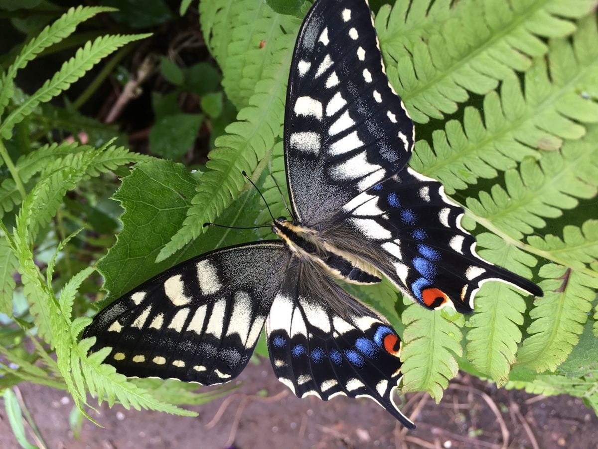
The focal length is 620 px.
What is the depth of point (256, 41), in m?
0.162
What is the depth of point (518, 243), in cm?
15.0
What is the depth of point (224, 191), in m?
0.147
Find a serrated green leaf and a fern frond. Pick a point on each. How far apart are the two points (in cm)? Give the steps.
Serrated green leaf: pixel (161, 221), depth ≈ 16.5 cm
Fern frond: pixel (239, 148), depth ≈ 14.9 cm
Difference in the image plane ≈ 2.8 cm
Depth difference = 16.5 − 14.9 = 1.6 cm
Total distance = √(difference in the image plane² + depth difference²) = √(2.8² + 1.6²) = 3.2 cm
